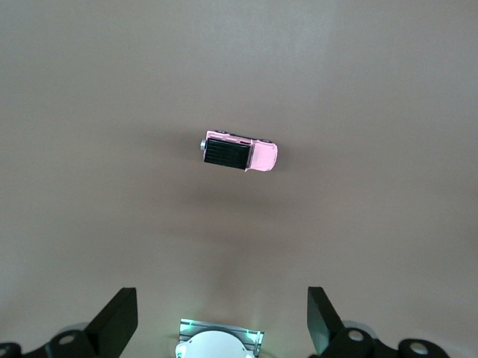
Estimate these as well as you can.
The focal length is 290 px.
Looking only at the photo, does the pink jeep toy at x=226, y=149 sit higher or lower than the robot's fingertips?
higher

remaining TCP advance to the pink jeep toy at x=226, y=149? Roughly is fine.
approximately 12 inches

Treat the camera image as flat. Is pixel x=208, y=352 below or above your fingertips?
below

